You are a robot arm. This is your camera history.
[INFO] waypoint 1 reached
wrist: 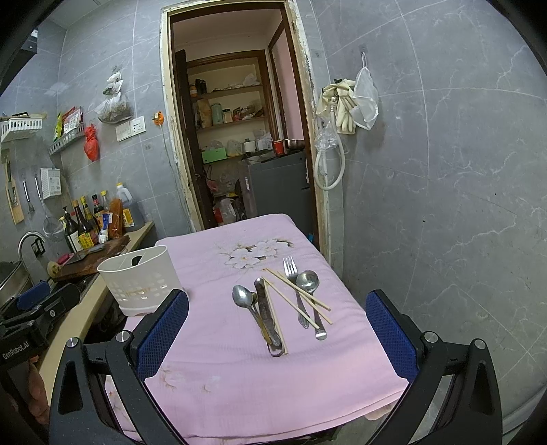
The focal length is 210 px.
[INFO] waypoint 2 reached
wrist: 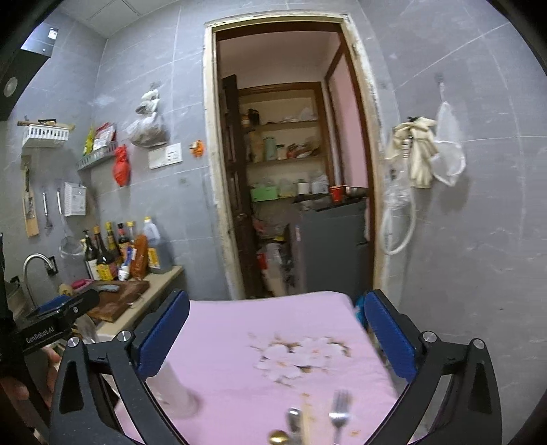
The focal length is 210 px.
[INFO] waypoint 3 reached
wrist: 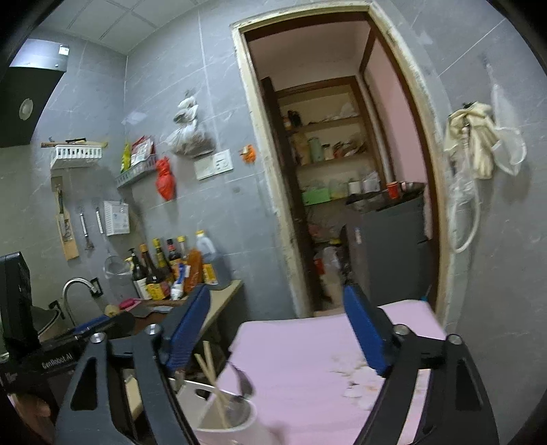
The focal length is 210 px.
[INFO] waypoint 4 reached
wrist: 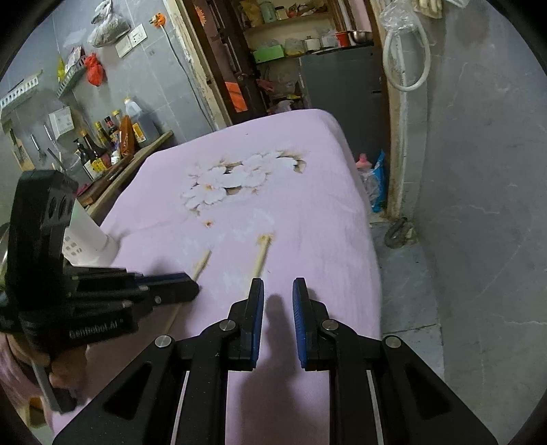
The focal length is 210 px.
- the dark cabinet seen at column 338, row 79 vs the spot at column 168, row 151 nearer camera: The spot at column 168, row 151
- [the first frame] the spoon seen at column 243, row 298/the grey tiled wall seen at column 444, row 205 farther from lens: The grey tiled wall
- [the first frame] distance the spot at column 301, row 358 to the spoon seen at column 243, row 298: 16.6 cm
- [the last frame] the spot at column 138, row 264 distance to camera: 21.2 cm
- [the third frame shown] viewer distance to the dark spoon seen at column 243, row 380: 19.4 cm
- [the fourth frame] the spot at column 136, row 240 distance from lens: 25.0 cm
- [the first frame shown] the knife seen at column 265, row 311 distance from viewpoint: 35.8 cm
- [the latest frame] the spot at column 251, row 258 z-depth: 16.9 cm
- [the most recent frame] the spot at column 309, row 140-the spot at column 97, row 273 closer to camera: The spot at column 97, row 273
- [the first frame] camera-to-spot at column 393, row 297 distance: 85.5 cm
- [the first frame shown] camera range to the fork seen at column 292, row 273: 45.1 cm
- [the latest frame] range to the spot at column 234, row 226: 20.3 cm
